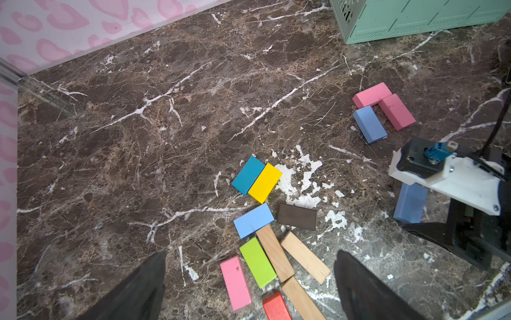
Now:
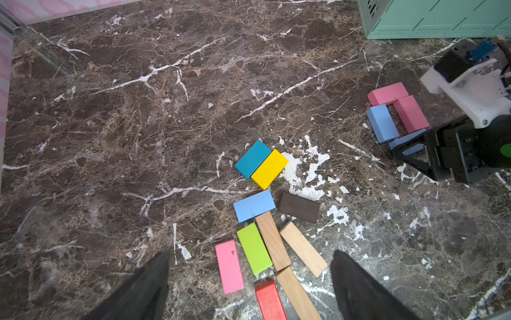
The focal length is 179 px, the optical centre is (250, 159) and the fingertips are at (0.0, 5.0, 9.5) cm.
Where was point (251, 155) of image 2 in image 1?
[246, 171]
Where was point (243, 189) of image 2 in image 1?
[242, 205]
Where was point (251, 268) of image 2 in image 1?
[257, 282]
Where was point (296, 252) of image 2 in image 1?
[298, 261]
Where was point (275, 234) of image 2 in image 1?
[276, 245]
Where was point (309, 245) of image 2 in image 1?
[310, 253]
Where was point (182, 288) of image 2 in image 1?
[192, 309]
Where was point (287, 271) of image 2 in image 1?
[292, 280]
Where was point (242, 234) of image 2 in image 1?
[244, 249]
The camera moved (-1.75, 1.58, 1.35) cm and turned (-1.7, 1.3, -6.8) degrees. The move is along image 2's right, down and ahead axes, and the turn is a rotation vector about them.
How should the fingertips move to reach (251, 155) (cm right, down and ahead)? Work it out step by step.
Match in image 1: (246, 171)
Lens distortion: small
With the camera's turn undone = (246, 171) rotated by (1.7, -1.3, 6.8) degrees = (241, 165)
Shift in x = 241 - 251 = -10 px
Pixels from centre = 241 - 250 = -9 px
Depth = (focal length * move right - pixels from centre * move ahead) / shift = (179 * (-1.75) - (-9) * 1.35) / (-10) = (-313.25 - (-12.15)) / (-10) = -301.1 / (-10) = 30.1 cm
Right of the camera ~ 0.3 cm
Down from the camera ~ -0.6 cm
From the fingertips = (right, down, depth) - fingertips = (0.3, -0.6, 30.1) - (0.0, 5.0, 9.5) = (0.3, -5.6, 20.6) cm
Is that point where the fingertips would close? no
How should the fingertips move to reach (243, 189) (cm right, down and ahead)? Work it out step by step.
Match in image 1: (242, 205)
Lens distortion: small
With the camera's turn undone = (242, 205) rotated by (1.7, -1.3, 6.8) degrees = (233, 198)
Shift in x = 233 - 243 = -10 px
Pixels from centre = 233 - 250 = -17 px
Depth = (focal length * move right - pixels from centre * move ahead) / shift = (179 * (-1.75) - (-17) * 1.35) / (-10) = (-313.25 - (-22.95)) / (-10) = -290.3 / (-10) = 29.0 cm
Right of the camera ~ -1.0 cm
Down from the camera ~ 4.6 cm
From the fingertips = (right, down, depth) - fingertips = (-1.0, 4.6, 29.0) - (0.0, 5.0, 9.5) = (-1.0, -0.4, 19.5) cm
Is that point where the fingertips would close? no
